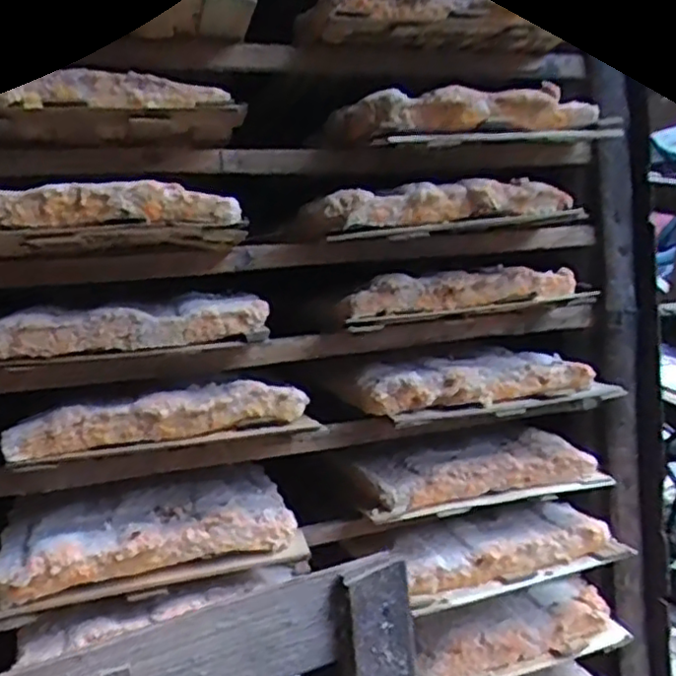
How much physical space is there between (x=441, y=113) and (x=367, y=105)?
0.206ft

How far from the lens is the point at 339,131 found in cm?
56.7

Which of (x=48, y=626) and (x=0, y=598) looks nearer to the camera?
(x=0, y=598)

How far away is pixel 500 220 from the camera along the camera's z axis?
1.853 ft

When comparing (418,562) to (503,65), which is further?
(503,65)

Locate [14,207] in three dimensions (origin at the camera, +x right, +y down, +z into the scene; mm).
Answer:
(-207, -84, 432)

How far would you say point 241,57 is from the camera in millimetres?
532

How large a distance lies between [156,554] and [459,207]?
0.358 meters

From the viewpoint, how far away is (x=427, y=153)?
54.5 centimetres

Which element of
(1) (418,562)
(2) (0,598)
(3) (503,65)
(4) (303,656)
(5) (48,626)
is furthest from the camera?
(3) (503,65)

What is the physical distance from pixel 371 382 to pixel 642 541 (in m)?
0.340

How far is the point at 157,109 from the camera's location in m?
0.468

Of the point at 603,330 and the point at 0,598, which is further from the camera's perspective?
the point at 603,330

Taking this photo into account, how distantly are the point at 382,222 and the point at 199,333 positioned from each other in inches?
6.61

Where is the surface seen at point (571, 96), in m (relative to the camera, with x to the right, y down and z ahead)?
(0.214, -0.222, 0.619)

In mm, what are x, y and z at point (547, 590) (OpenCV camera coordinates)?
(203, 246, 655)

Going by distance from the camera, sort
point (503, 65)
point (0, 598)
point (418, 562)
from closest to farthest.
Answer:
point (0, 598) < point (418, 562) < point (503, 65)

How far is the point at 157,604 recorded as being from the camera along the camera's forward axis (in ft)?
1.644

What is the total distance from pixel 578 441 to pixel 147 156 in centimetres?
48.1

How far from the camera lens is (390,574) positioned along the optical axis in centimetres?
24.7

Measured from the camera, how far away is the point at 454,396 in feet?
1.867

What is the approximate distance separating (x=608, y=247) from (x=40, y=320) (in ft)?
1.684

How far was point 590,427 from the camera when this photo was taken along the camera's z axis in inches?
26.10
